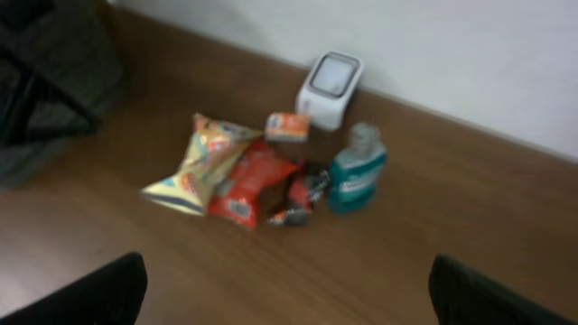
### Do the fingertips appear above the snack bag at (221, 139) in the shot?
No.

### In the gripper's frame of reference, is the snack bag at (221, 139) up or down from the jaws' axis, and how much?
The gripper's vertical error to the snack bag at (221, 139), expressed in its own frame, is 10.6 centimeters down.

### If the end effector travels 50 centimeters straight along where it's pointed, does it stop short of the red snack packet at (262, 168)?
No

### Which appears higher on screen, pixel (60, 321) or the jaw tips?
The jaw tips are higher in the shot.

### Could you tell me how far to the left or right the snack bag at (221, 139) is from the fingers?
11.6 centimeters left to line up with the snack bag at (221, 139).

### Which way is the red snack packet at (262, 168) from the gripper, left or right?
Should be left.

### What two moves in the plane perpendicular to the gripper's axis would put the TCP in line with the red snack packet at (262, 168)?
The in-plane displacement from the gripper axis to the red snack packet at (262, 168) amounts to 4.2 centimeters left and 13.7 centimeters down.

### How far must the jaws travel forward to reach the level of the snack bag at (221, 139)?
The snack bag at (221, 139): 40.8 centimeters.

